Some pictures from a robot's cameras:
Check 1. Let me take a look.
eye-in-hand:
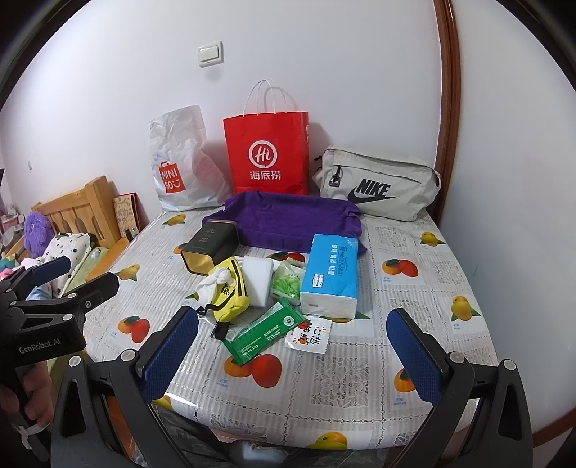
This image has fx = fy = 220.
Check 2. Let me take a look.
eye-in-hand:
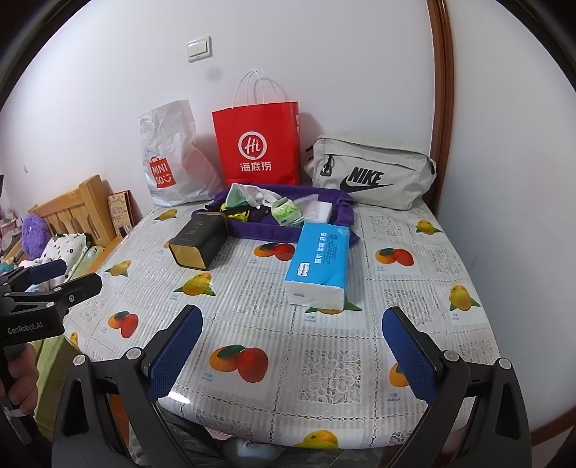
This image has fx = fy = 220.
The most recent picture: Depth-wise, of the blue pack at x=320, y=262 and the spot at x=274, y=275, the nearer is the blue pack at x=320, y=262.
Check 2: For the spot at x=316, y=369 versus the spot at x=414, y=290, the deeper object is the spot at x=414, y=290.
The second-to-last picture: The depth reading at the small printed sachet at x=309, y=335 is 31.5 centimeters.
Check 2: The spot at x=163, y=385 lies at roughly 6.3 centimeters from the camera.
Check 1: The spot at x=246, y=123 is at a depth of 54.6 centimeters.
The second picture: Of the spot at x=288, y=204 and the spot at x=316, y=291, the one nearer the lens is the spot at x=316, y=291.
